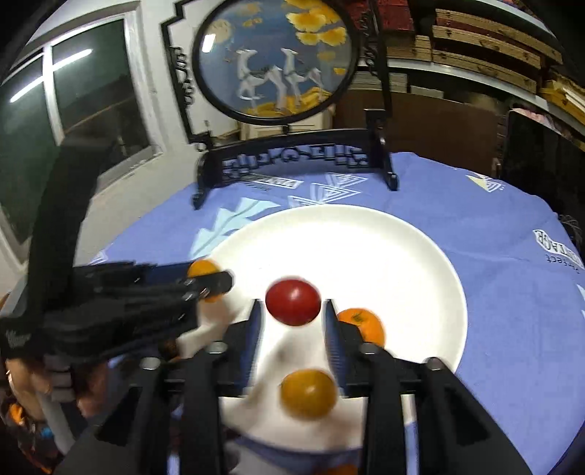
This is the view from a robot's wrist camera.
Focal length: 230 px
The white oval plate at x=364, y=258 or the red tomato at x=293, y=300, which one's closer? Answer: the red tomato
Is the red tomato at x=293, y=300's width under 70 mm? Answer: yes
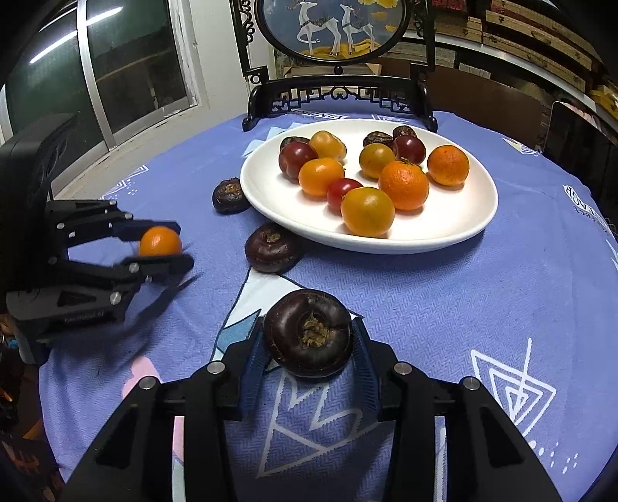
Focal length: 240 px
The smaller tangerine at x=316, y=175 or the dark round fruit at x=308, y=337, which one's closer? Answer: the dark round fruit
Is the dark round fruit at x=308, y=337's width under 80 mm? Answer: yes
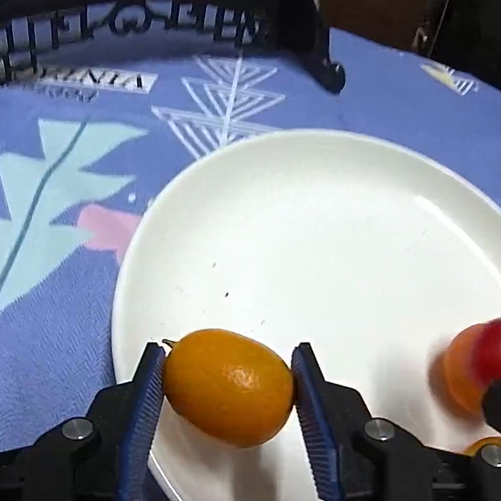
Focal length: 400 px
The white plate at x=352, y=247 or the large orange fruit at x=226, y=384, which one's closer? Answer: the large orange fruit
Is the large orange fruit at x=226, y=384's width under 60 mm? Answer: yes
